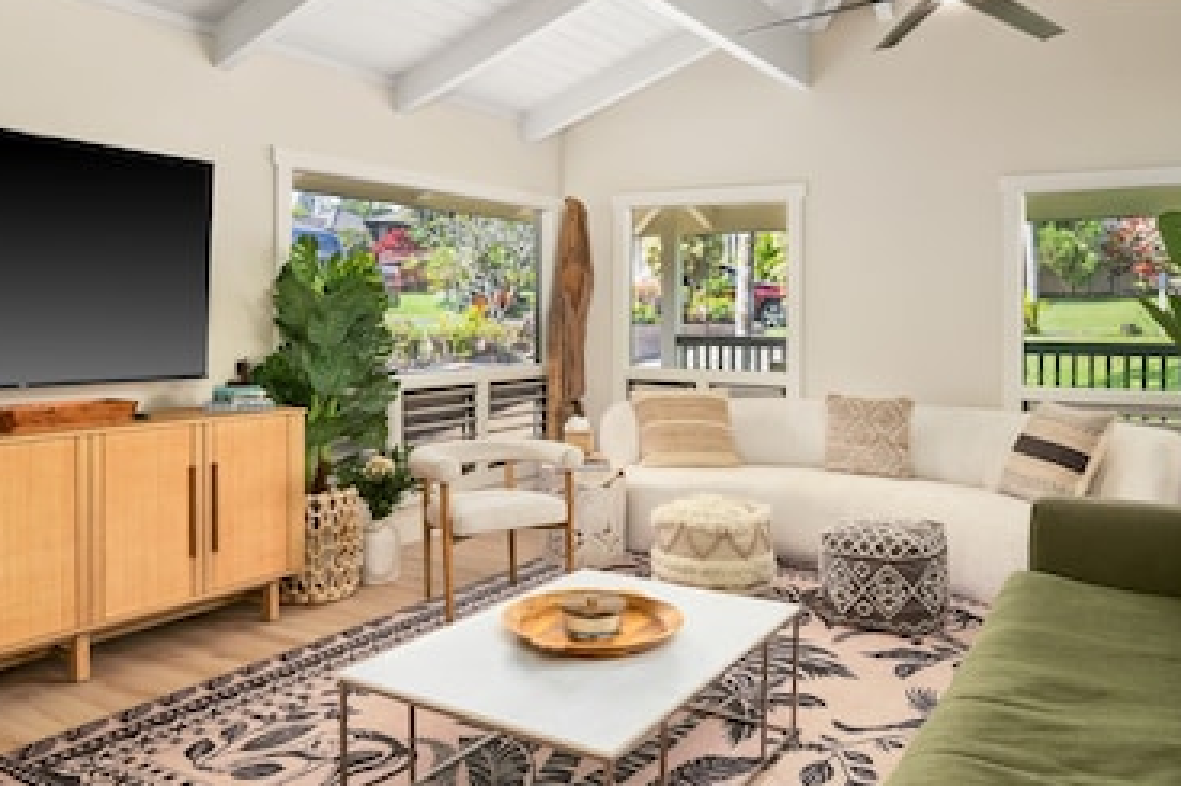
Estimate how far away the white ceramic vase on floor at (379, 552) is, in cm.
460.9
